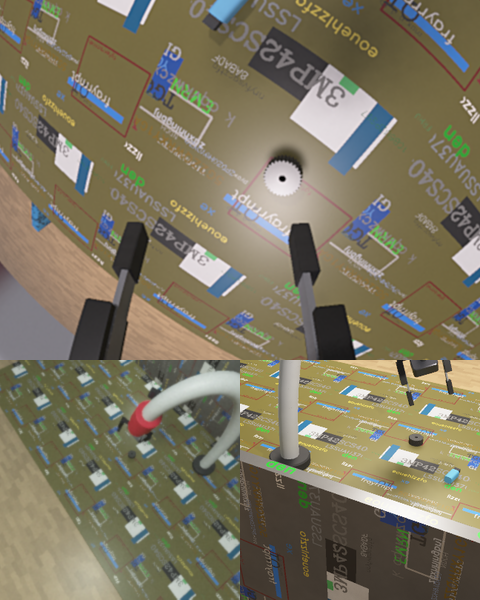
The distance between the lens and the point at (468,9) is 5 in.
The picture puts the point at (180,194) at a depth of 12 in.
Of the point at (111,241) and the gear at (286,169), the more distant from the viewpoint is the point at (111,241).
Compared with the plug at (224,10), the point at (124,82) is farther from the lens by 3 in.
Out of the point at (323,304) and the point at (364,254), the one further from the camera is the point at (323,304).
